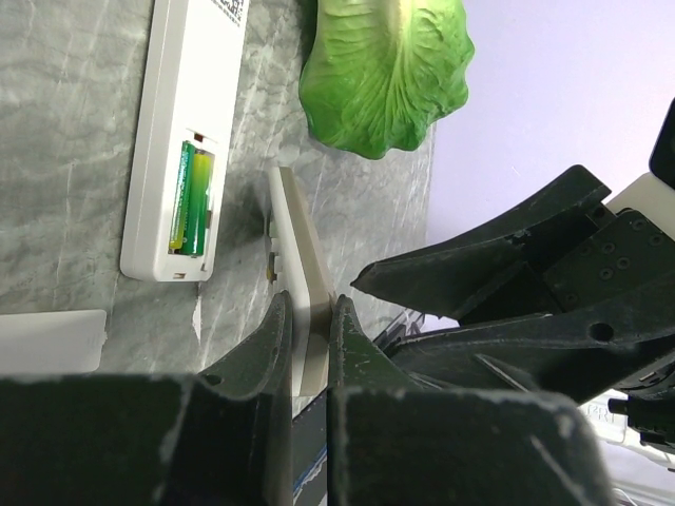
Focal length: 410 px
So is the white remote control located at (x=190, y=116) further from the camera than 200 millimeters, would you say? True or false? False.
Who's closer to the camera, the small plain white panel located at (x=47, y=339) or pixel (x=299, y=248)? The small plain white panel located at (x=47, y=339).
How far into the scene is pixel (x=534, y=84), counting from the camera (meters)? Roughly 0.693 meters.
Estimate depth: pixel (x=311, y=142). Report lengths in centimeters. Roughly 30.2 centimeters.
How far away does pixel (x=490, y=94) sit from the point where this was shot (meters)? Roughly 0.720 meters.
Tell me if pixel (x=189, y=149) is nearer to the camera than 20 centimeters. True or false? True.
